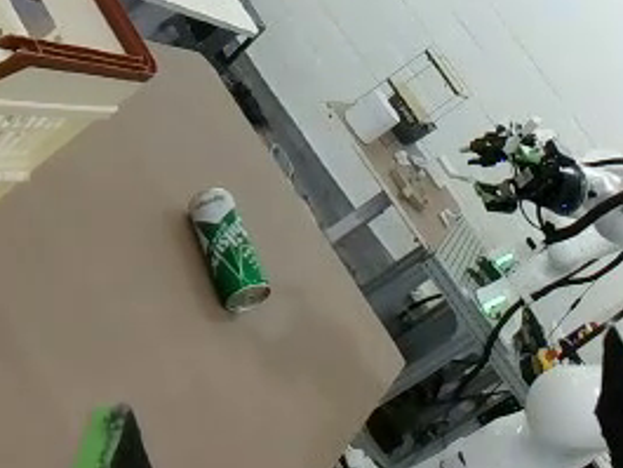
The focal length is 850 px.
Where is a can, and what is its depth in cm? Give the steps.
Position in the image: (231, 257)
Edges: (207, 191), (249, 306)
Size in the image = √((249 - 207)² + (306 - 191)²) = 122 px
Physical size ≈ 13.7 cm
Distance = focal length × physical size / size in the image = 850 × 13.7 / 122 = 95.5 cm
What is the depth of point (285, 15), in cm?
516.8
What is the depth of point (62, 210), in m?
0.724
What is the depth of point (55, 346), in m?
0.607
